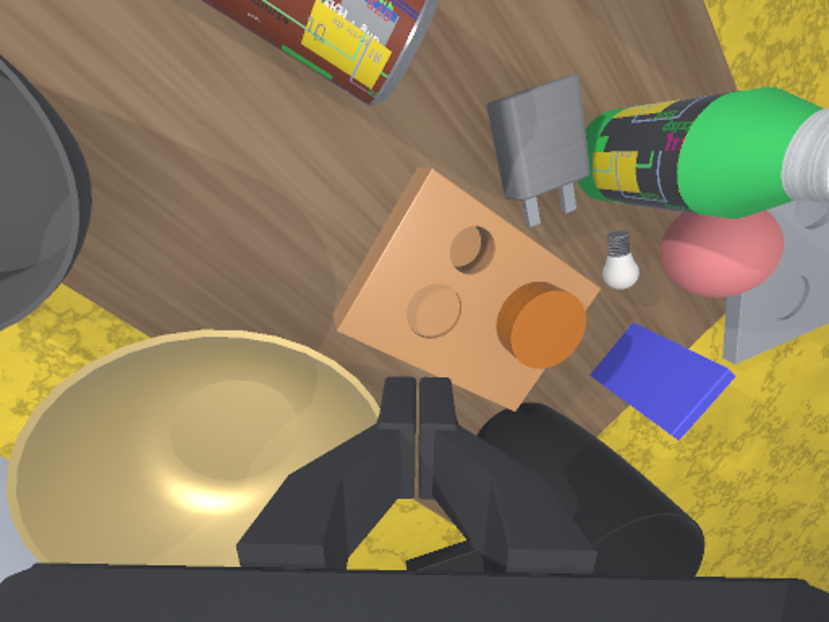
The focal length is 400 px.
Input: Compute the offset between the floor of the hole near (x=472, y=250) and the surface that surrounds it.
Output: 1.7 cm.
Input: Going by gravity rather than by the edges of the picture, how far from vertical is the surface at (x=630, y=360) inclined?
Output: 0°.
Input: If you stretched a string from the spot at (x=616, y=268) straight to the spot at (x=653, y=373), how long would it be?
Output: 6.8 cm.
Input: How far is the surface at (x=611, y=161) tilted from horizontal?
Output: 90°.
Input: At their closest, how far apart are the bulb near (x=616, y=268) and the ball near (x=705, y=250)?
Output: 1.5 cm.
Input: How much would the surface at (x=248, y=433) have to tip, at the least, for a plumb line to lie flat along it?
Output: 90°.
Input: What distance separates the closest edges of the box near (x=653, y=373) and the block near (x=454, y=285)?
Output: 5.8 cm.
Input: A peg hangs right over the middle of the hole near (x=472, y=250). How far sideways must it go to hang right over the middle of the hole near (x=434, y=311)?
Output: 3.6 cm.
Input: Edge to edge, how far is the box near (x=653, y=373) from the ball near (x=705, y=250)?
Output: 3.0 cm.
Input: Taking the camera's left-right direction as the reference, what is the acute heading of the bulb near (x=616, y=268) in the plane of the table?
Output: 73°.
